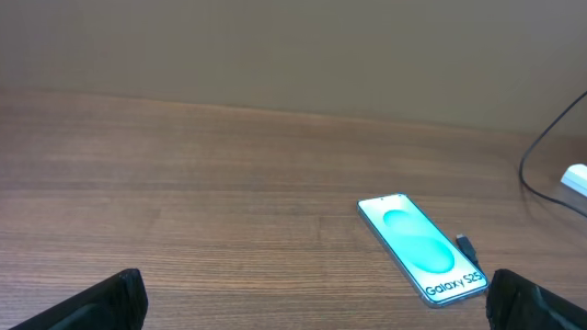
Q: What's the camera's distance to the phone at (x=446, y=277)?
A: The phone at (x=446, y=277) sits about 325 mm away.
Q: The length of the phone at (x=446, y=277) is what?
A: Around 144 mm, longest side.
